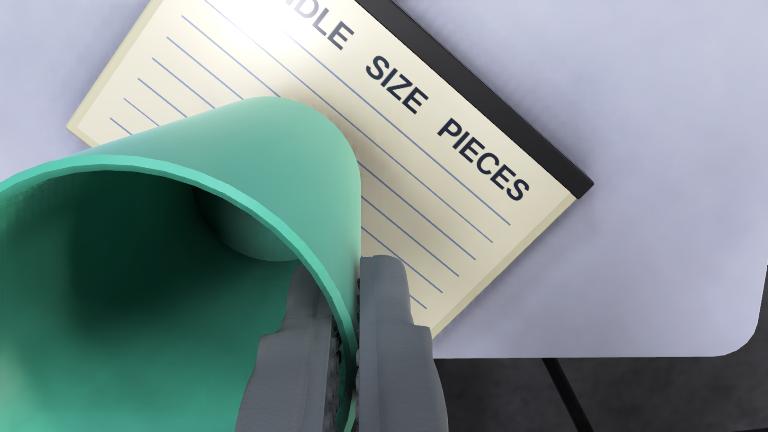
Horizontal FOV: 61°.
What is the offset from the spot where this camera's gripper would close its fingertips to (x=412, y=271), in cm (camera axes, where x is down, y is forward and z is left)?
(0.9, 14.6, -2.2)

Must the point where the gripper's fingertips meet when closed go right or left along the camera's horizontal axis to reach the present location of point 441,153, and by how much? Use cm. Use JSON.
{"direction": "right", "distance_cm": 3.4}

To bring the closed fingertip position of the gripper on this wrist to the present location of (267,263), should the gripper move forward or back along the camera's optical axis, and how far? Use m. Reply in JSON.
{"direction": "forward", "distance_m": 0.097}

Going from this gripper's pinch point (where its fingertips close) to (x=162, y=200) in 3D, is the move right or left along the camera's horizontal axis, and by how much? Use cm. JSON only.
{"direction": "left", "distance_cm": 7.1}

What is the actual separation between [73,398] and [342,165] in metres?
0.101

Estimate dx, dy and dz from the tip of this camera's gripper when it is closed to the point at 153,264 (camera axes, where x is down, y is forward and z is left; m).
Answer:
(-0.002, 0.055, 0.070)

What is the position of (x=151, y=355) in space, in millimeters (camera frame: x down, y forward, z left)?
(42, 198, 71)

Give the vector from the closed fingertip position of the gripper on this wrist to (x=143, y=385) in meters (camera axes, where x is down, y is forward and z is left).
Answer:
(0.031, 0.020, 0.061)

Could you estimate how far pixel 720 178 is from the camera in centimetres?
30.9

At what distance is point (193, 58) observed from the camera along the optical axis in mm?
285

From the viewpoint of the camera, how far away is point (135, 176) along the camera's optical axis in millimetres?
204

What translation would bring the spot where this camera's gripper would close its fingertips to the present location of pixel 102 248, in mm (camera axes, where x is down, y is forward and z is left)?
(-8, 29, 76)

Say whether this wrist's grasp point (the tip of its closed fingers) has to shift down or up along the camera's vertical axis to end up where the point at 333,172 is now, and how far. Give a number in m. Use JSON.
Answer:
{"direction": "up", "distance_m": 0.031}

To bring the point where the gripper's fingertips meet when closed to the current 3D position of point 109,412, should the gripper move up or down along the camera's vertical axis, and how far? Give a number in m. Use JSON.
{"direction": "down", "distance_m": 0.034}

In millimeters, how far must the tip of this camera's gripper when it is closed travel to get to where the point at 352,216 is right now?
25

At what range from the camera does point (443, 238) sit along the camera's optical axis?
1.006ft

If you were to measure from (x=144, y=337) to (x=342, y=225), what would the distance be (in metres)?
0.082

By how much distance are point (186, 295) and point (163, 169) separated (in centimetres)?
11.7

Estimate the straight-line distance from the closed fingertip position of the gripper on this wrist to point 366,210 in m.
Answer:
0.138

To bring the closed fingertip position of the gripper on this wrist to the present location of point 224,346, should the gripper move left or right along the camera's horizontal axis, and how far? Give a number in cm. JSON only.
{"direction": "left", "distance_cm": 4.4}
